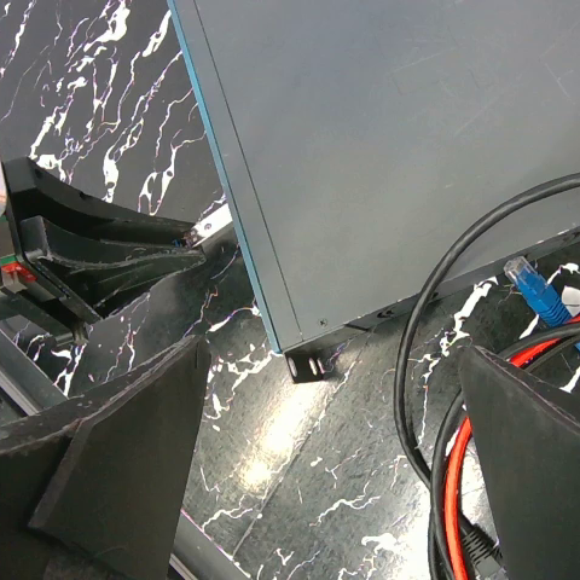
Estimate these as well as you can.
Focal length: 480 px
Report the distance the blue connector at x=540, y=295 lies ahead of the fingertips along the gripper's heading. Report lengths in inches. 2.8 in.
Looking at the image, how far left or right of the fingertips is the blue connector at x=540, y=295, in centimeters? Right by 10.6 cm.
